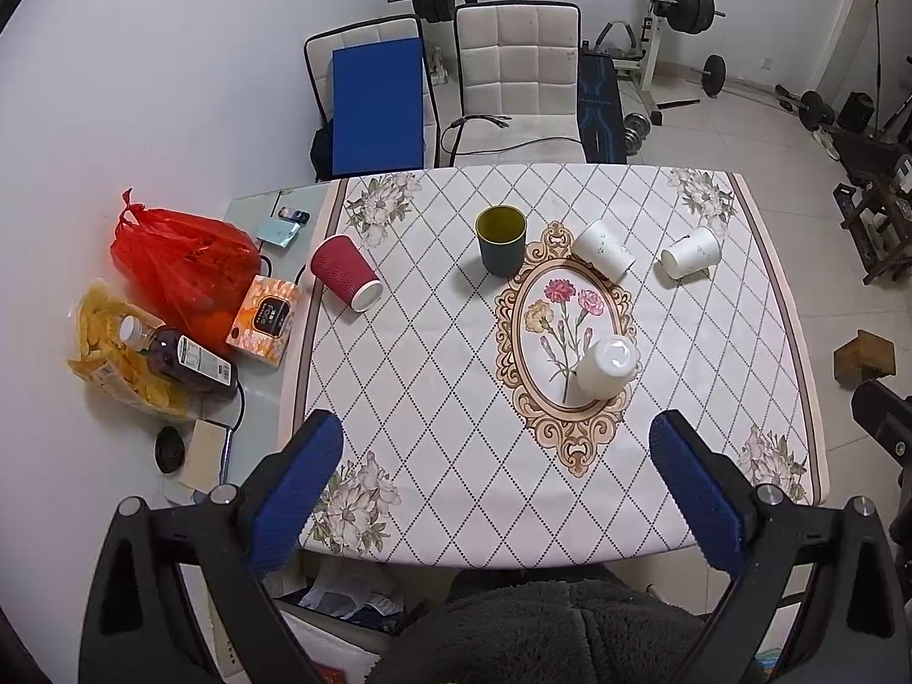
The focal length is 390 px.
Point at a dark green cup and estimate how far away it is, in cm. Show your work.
Position in the image: (500, 239)
Edges: (497, 277), (502, 204)
Apparent size = sqrt((502 - 497)^2 + (277 - 204)^2) = 73 px
Real size ≈ 11.2 cm
Distance from the camera = focal length * real size / apparent size = 390 * 11.2 / 73 = 59.8 cm
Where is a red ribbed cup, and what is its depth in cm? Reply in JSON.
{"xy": [345, 273], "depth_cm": 55.1}
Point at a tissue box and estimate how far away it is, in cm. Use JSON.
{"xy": [263, 311], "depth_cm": 54.5}
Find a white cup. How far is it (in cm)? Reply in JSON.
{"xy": [607, 367], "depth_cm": 44.4}
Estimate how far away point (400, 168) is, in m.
1.08
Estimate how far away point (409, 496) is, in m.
0.46
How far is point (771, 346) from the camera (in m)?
0.52
